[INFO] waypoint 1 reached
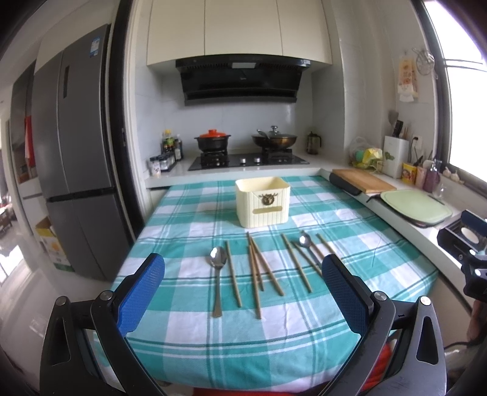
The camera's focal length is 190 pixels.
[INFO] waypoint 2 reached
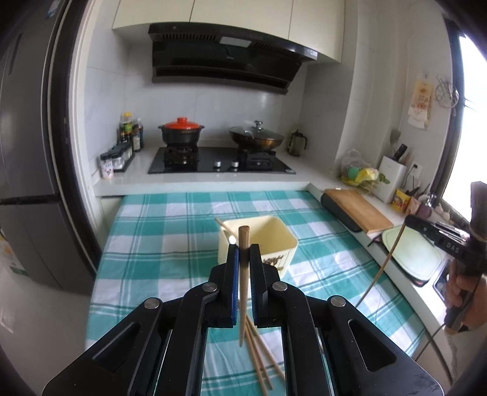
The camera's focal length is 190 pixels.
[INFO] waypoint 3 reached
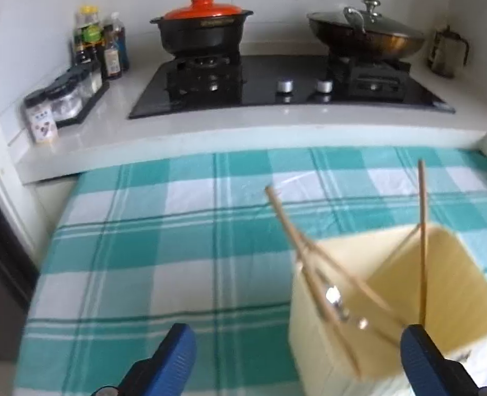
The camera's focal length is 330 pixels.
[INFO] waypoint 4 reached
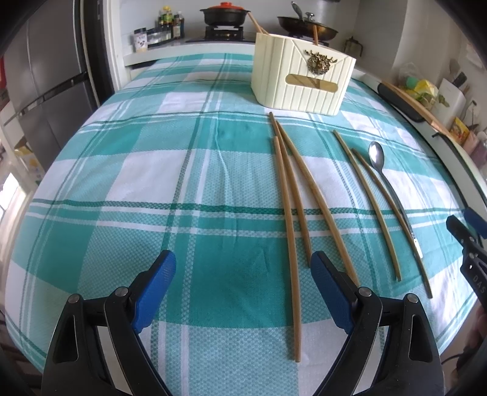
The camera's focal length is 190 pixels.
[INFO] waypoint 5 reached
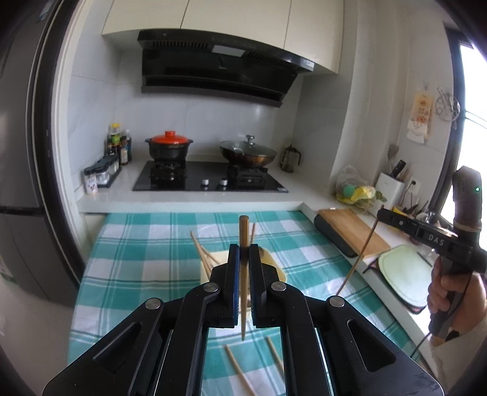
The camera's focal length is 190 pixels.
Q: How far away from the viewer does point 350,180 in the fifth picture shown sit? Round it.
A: 36 inches
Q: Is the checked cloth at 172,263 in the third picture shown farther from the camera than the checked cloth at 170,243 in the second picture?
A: no
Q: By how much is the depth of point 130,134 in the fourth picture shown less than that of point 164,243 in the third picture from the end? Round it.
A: 9 inches
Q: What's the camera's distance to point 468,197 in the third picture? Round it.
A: 20 inches
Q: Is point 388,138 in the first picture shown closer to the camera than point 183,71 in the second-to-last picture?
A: no
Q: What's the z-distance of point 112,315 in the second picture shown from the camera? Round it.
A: 11 inches
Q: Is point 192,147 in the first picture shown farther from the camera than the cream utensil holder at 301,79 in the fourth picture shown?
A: yes
